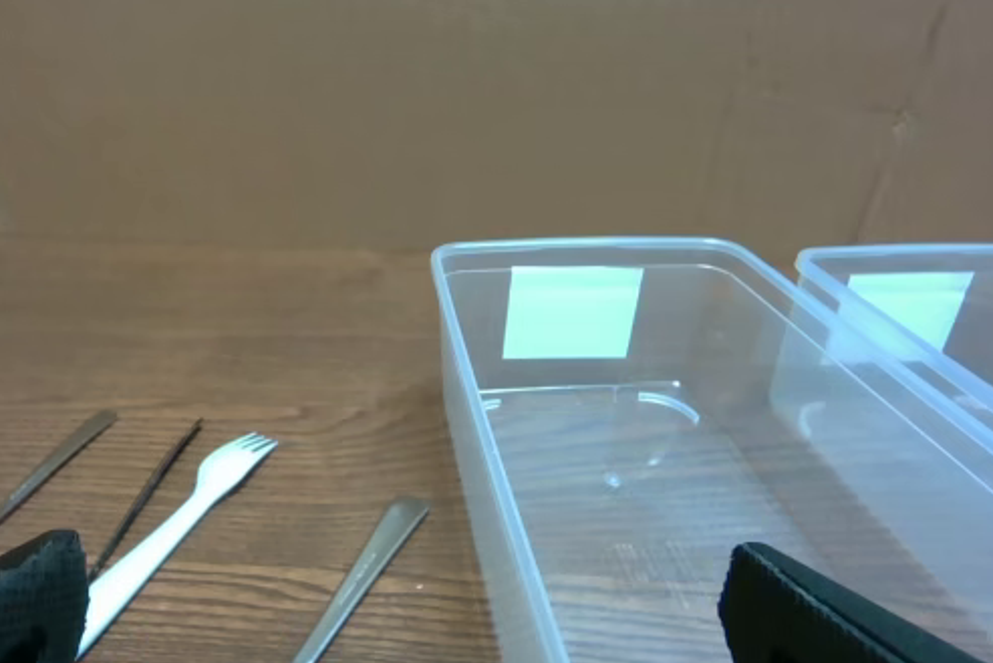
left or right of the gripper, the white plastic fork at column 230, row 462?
left
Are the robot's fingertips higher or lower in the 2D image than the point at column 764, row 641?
higher
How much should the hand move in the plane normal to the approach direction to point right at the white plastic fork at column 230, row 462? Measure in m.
0.096 metres left; 0.145 metres down
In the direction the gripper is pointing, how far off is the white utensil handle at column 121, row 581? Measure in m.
approx. 0.139 metres
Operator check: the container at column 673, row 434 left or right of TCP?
right
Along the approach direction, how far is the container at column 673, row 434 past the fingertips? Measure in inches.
approx. 9.9 inches
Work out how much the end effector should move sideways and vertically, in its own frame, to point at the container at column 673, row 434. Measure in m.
0.157 metres right; 0.153 metres down
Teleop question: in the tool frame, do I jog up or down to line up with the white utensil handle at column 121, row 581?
down
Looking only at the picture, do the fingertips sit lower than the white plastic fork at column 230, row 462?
yes
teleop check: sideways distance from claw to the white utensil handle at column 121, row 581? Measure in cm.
12.7 centimetres left
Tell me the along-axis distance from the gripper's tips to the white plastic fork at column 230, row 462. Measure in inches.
approx. 8.4 inches
